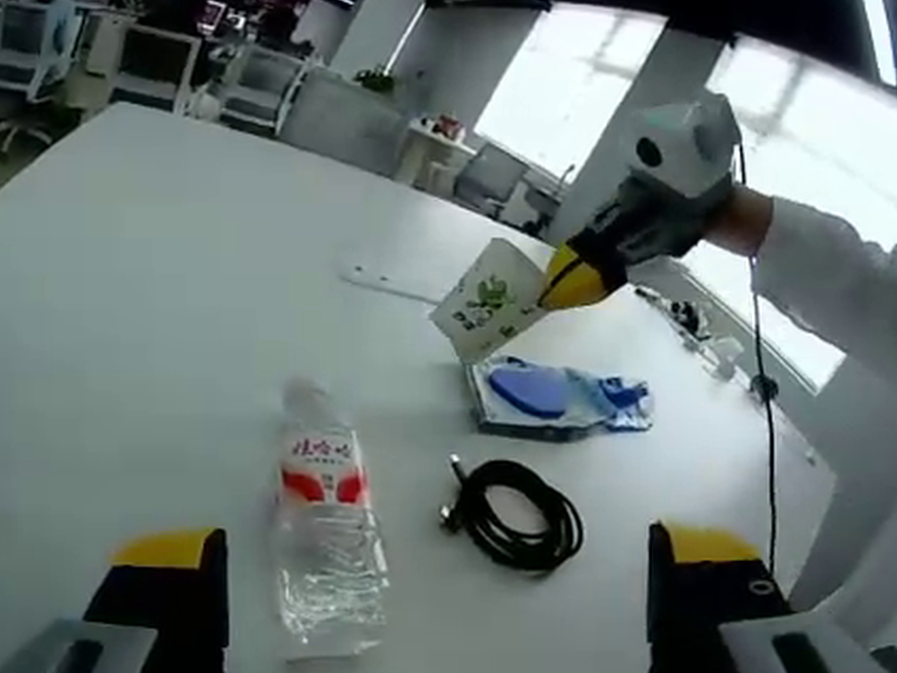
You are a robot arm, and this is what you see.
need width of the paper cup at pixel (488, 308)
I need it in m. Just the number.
0.06
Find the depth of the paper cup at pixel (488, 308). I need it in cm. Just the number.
32
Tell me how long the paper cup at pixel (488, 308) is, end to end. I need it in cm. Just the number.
8
